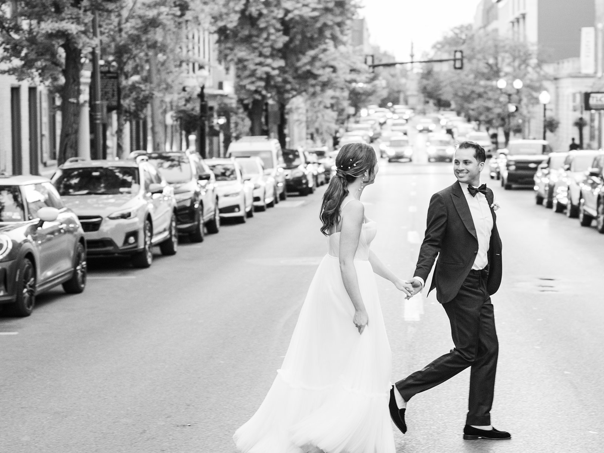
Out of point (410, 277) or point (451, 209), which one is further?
point (410, 277)

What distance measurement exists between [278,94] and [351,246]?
144 feet

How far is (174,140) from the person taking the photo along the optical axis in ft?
188

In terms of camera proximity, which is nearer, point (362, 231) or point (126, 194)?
point (362, 231)

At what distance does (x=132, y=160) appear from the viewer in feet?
64.3

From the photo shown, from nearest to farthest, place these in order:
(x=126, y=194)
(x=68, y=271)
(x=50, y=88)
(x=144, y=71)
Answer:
1. (x=68, y=271)
2. (x=126, y=194)
3. (x=50, y=88)
4. (x=144, y=71)

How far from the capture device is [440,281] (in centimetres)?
712

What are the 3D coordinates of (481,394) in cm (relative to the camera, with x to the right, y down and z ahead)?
(102, 96, 724)

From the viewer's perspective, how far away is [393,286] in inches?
630

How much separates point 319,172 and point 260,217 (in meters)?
19.5

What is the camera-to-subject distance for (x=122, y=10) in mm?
26446

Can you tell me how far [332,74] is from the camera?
49.9 meters

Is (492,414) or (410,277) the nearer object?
(492,414)

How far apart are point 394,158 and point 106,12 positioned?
55025 millimetres

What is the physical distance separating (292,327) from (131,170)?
785 cm

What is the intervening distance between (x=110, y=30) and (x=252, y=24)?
21.1 metres

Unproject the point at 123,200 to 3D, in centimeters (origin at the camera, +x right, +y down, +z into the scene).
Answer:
(-255, -37, 1809)

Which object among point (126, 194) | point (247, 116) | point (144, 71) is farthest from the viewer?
point (247, 116)

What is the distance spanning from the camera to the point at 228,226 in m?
27.8

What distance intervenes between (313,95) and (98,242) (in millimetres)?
35803

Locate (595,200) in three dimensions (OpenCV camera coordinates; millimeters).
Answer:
(5792, -508, 25048)

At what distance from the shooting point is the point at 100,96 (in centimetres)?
2827

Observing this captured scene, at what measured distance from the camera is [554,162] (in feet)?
112
